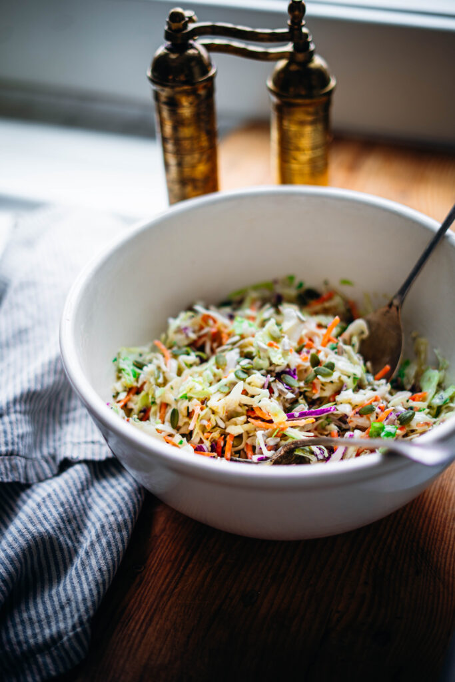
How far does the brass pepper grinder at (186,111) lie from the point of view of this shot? Approx. 0.616 m
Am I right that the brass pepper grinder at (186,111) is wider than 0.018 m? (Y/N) Y
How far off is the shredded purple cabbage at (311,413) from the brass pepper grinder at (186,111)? Approx. 0.244 m
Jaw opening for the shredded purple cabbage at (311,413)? Approx. 0.004 m
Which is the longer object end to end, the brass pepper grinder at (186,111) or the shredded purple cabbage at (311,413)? The brass pepper grinder
